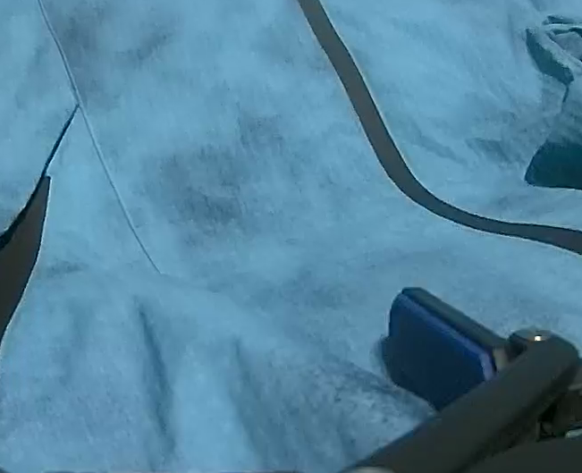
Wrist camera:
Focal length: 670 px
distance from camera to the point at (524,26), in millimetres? 393 millimetres
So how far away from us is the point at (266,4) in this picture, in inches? 15.0 inches
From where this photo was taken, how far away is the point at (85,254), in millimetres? 259 millimetres
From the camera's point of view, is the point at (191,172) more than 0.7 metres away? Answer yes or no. No
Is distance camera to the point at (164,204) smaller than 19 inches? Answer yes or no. Yes
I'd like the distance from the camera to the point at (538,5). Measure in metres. 0.406 metres
